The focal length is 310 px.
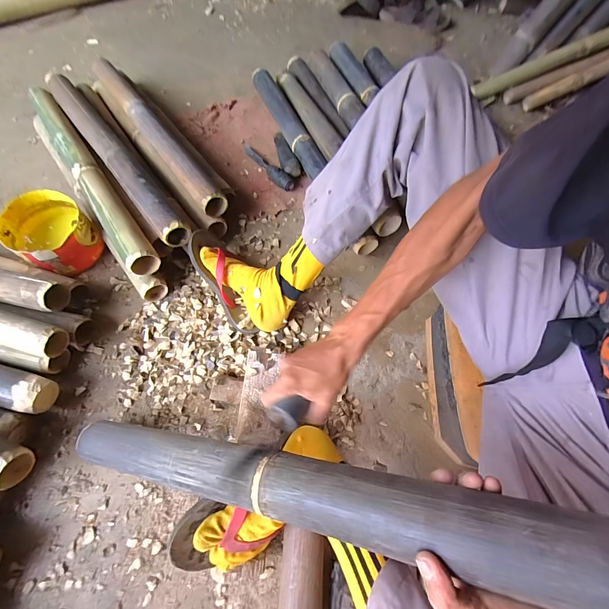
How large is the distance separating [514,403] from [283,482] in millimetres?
286

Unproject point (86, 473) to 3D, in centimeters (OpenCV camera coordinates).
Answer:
(-34.7, 26.9, 49.6)

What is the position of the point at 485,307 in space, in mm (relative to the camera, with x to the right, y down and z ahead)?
(231, 3, 399)

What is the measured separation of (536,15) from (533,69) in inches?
4.42

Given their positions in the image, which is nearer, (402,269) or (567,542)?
(567,542)

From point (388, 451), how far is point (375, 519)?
0.984 feet

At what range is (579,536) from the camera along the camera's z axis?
0.653 ft

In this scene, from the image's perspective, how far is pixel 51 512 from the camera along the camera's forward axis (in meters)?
0.471

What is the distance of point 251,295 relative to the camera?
0.575 m

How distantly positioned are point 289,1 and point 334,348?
189.9 centimetres

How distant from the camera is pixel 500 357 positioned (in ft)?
1.272

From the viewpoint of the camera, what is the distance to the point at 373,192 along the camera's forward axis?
1.504 ft

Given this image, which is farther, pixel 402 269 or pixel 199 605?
pixel 199 605

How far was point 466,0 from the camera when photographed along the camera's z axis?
103.4 cm

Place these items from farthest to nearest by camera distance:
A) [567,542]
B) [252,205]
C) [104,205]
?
[252,205] > [104,205] > [567,542]

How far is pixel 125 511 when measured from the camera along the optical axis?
1.568ft

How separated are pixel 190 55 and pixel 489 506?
1.486 m

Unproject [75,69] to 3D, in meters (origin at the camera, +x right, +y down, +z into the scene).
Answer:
(-0.775, -0.795, 1.055)

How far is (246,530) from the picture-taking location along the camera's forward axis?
40.0 centimetres

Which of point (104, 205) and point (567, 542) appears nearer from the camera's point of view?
point (567, 542)

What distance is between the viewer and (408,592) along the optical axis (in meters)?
0.303

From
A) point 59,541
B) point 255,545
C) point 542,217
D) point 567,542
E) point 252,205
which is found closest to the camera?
point 567,542

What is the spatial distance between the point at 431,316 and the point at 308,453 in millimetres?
361
